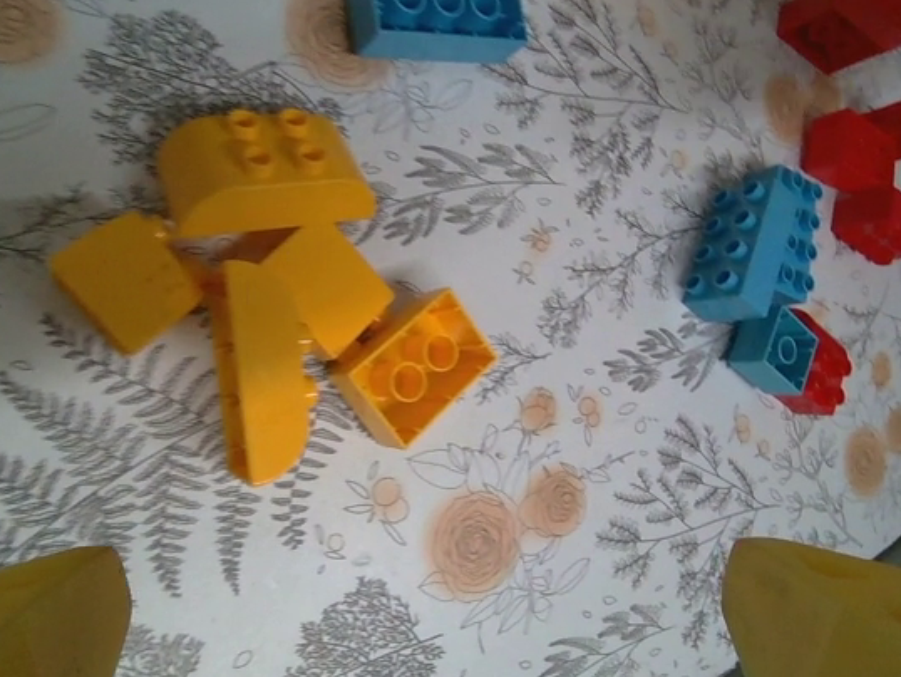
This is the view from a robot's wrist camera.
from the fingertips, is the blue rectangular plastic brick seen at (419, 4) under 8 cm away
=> no
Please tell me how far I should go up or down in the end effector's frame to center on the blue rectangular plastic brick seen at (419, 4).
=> up 7.6 cm
